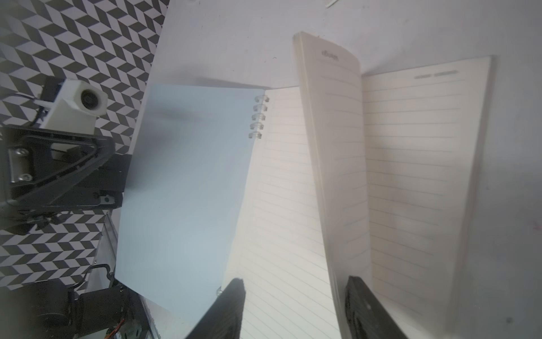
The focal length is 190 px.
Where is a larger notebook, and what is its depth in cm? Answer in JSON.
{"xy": [347, 197], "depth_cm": 10.9}
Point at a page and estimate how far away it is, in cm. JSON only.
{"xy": [422, 105], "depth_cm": 11.8}
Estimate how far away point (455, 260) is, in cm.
10.1
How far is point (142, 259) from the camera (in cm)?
26.3
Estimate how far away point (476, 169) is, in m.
0.101
